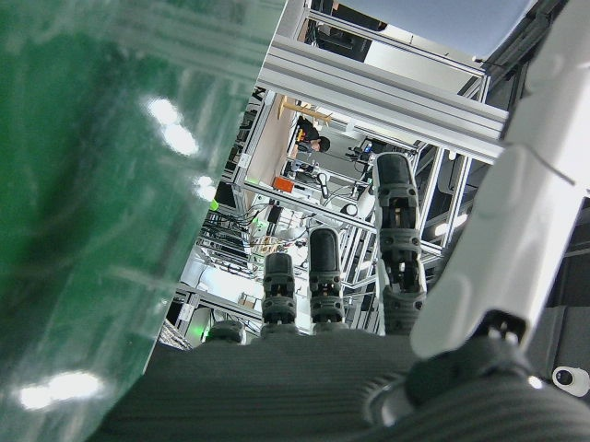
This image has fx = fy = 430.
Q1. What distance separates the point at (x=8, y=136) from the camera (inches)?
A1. About 3.2 inches.

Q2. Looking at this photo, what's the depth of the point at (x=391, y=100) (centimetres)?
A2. About 50.6 centimetres.

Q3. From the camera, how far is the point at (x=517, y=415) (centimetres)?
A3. About 7.2 centimetres.

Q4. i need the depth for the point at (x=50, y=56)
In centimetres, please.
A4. About 8.4 centimetres.

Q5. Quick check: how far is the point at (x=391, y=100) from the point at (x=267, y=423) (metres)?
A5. About 0.471 metres.

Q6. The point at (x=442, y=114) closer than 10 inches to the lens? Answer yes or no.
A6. No.

